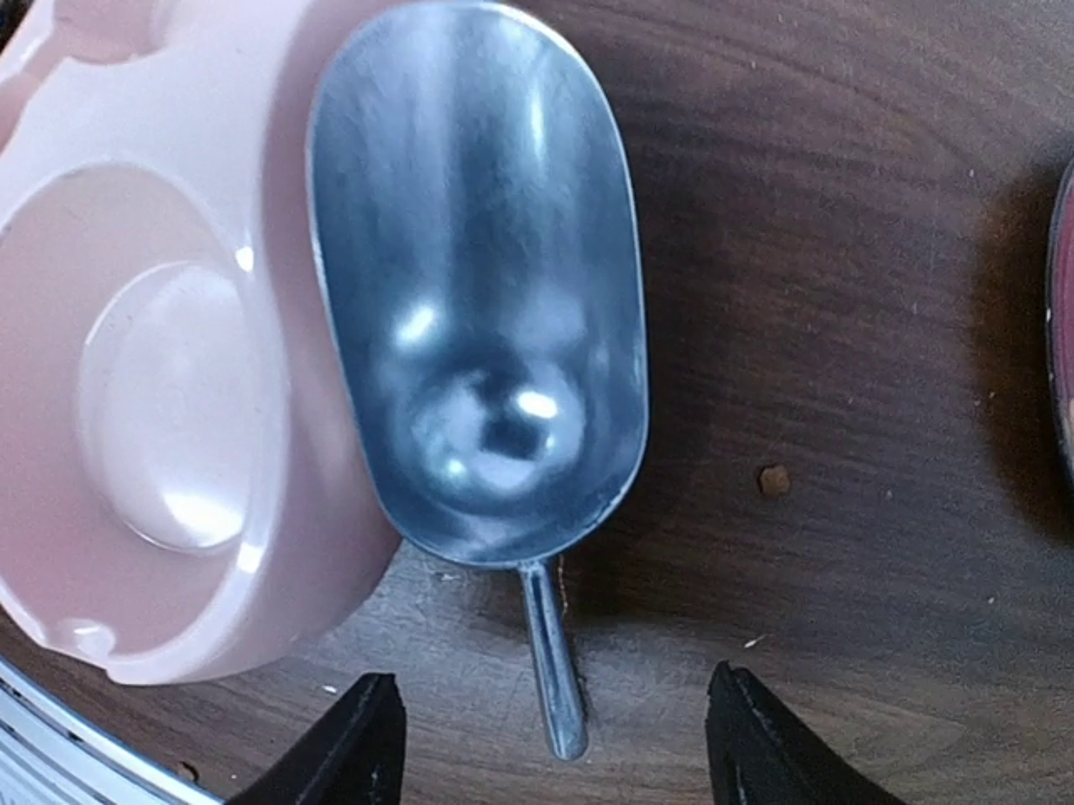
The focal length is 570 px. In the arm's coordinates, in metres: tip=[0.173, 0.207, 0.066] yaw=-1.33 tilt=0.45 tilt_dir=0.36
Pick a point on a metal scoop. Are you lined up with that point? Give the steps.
Metal scoop: pixel (475, 225)
Going straight down, the gripper lands at: (564, 611)
Error right in the picture ≈ -0.014 m
Error up in the picture ≈ 0.087 m
Picture right, in the arm's axes = (cos(yaw), sin(yaw)) = (cos(-1.33), sin(-1.33)) = (0.238, -0.971)
Picture up, in the arm's axes = (-sin(yaw), cos(yaw)) = (0.971, 0.238)
Move = error right · picture right + error up · picture up = -0.014 · (0.238, -0.971) + 0.087 · (0.971, 0.238) = (0.081, 0.034) m
Goal = tip + move = (0.173, 0.207) + (0.081, 0.034) = (0.254, 0.241) m
Distance to move = √(0.081² + 0.034²) = 0.088 m
Lined up (within 0.02 m)? 0.088 ≥ 0.02, so no
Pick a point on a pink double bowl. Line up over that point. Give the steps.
Pink double bowl: pixel (192, 520)
Going straight down, the gripper lands at: (564, 611)
Error right in the picture ≈ -0.112 m
Error up in the picture ≈ 0.020 m
Picture right, in the arm's axes = (cos(yaw), sin(yaw)) = (cos(-1.33), sin(-1.33)) = (0.238, -0.971)
Picture up, in the arm's axes = (-sin(yaw), cos(yaw)) = (0.971, 0.238)
Move = error right · picture right + error up · picture up = -0.112 · (0.238, -0.971) + 0.020 · (0.971, 0.238) = (-0.007, 0.114) m
Goal = tip + move = (0.173, 0.207) + (-0.007, 0.114) = (0.166, 0.321) m
Distance to move = √((-0.007)² + 0.114²) = 0.114 m
Lined up before the move (within 0.02 m)? 0.114 ≥ 0.02, so no
